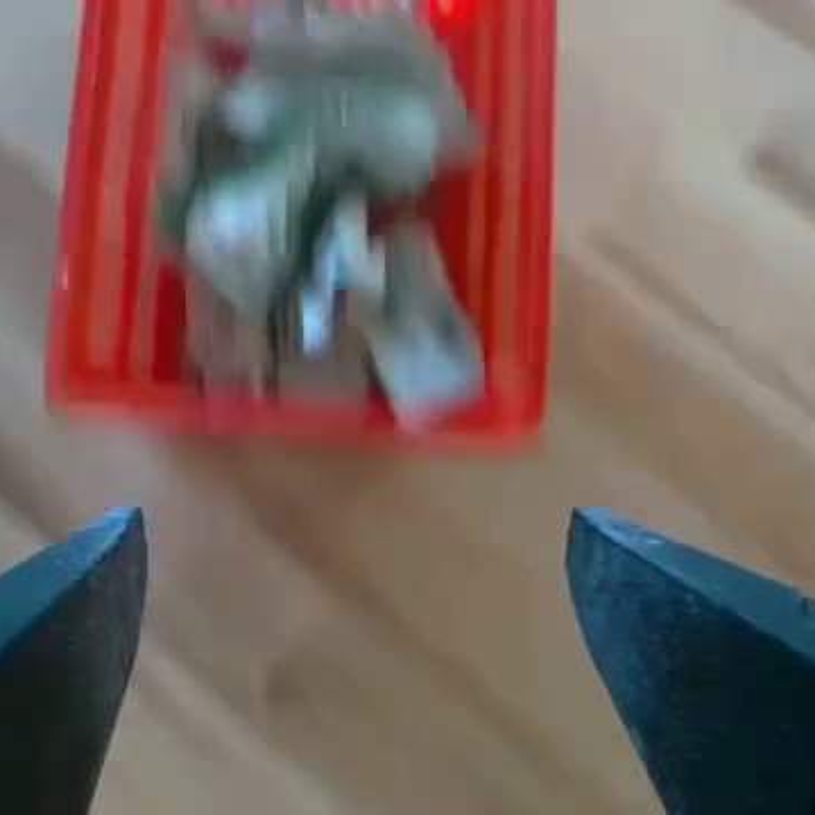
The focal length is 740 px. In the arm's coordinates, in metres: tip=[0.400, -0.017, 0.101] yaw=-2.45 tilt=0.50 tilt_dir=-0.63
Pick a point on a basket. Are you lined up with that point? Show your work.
Basket: pixel (304, 227)
Going straight down, the gripper lands at: (385, 520)
Offset right in the picture ≈ -0.019 m
Offset up in the picture ≈ 0.078 m
Picture right, in the arm's axes = (cos(yaw), sin(yaw)) = (cos(-2.45), sin(-2.45)) = (-0.770, -0.638)
Picture up, in the arm's axes = (-sin(yaw), cos(yaw)) = (0.638, -0.770)
Move = offset right × picture right + offset up × picture up = -0.019 × (-0.770, -0.638) + 0.078 × (0.638, -0.770) = (0.064, -0.048) m
New position = tip + move = (0.400, -0.017) + (0.064, -0.048) = (0.464, -0.065) m
Distance to move = √(0.064² + (-0.048)²) = 0.080 m
Lined up (within 0.02 m)? 0.080 ≥ 0.02, so no
